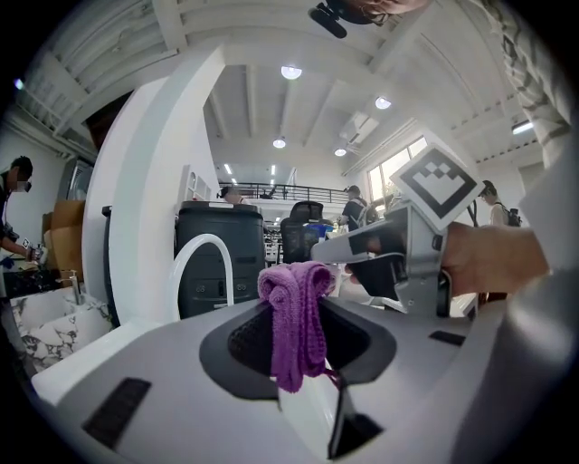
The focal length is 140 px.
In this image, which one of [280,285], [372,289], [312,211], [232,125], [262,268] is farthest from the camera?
[232,125]

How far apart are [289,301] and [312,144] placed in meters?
6.896

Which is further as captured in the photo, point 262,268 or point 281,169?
point 281,169

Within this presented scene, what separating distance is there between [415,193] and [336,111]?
607.4 cm

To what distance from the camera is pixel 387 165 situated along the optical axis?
4.660 meters

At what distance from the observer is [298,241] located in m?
1.110

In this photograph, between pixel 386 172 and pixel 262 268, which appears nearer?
pixel 262 268

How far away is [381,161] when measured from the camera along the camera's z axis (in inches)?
187.00

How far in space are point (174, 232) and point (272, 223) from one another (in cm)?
556.5

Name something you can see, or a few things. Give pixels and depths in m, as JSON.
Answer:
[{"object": "cloth", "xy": [294, 314], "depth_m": 0.086}]

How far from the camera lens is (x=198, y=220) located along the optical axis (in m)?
0.666

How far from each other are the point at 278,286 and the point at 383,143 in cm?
612.6

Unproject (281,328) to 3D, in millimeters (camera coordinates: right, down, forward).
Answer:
(-7, 72, 88)

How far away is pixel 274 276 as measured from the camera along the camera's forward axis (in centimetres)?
9.6

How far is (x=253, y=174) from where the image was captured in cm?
595.5

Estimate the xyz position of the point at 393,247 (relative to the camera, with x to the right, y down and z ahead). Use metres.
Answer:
(0.095, 0.016, 0.109)

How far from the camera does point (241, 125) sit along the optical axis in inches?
187.81

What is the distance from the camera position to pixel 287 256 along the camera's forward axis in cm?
111.8
